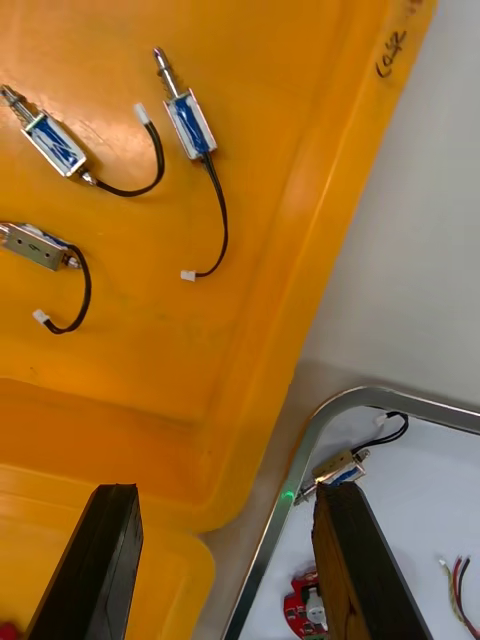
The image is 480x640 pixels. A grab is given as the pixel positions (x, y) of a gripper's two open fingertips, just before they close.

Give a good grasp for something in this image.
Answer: [[15, 116], [176, 191]]

